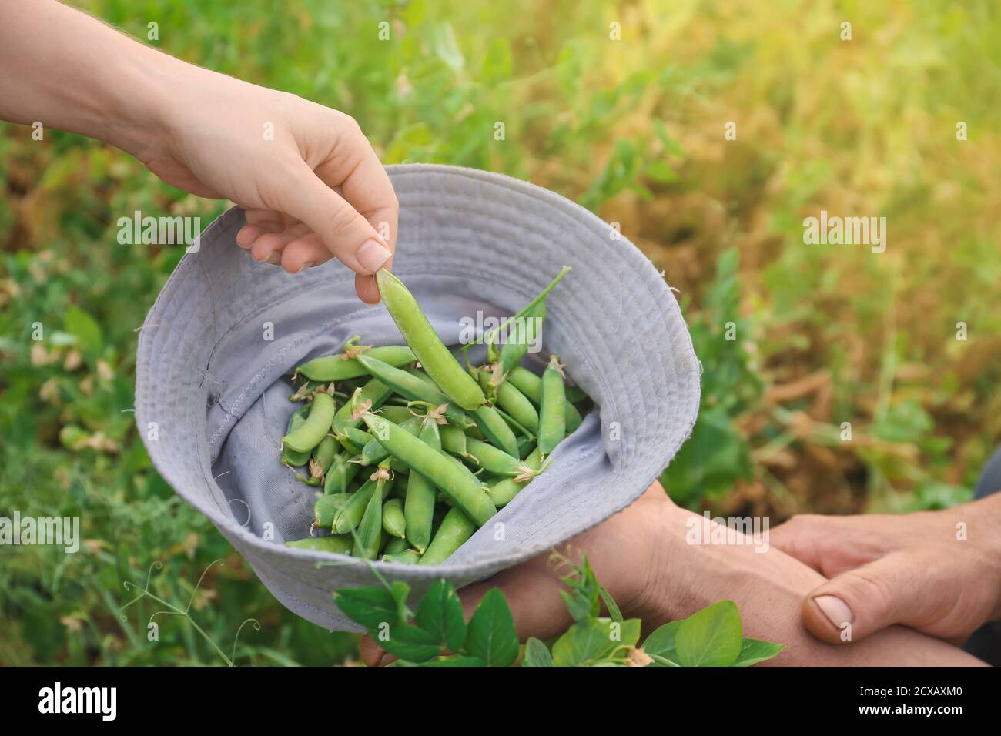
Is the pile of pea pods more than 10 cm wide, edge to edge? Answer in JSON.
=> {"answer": true}
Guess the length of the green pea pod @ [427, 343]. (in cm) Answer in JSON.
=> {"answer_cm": 9.0}
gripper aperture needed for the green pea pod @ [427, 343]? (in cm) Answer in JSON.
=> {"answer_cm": 1.6}
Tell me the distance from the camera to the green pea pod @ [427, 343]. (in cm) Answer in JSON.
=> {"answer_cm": 72.5}
